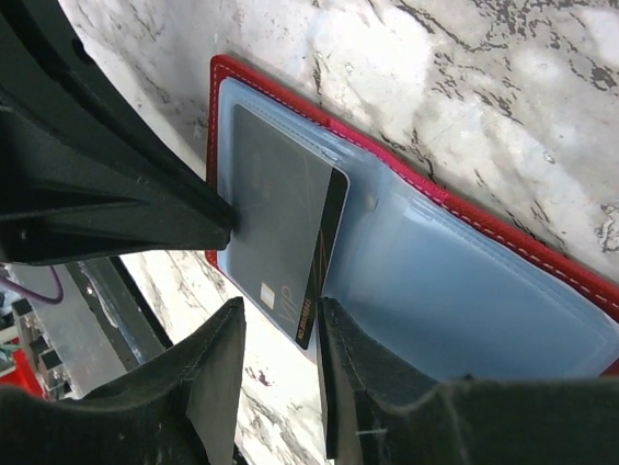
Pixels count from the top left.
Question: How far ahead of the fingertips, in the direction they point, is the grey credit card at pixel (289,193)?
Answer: 28 mm.

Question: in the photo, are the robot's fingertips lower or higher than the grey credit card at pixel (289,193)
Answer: Lower.

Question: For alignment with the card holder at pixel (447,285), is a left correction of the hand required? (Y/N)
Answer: N.

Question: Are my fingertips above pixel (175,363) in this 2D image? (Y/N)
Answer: Y.

